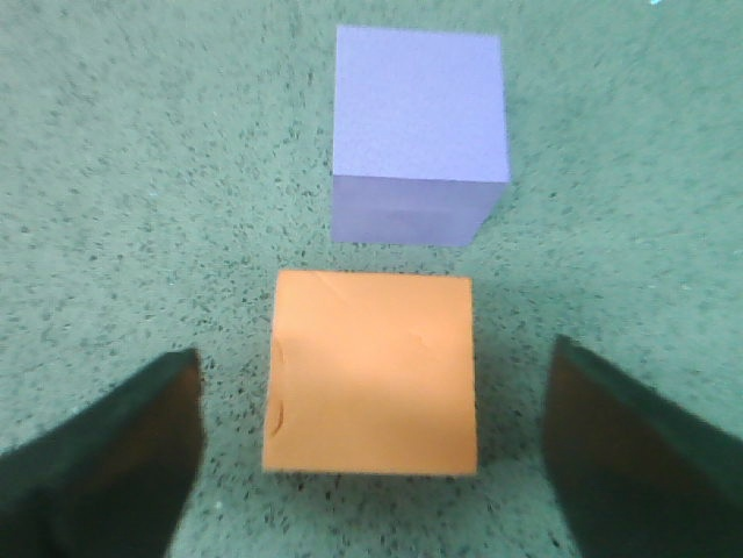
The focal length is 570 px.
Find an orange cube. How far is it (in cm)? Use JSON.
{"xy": [373, 383], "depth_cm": 17.0}
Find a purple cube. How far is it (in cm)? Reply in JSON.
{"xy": [422, 173], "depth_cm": 19.5}
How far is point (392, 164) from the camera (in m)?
0.195
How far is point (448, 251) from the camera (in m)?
0.250
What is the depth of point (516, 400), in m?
0.230
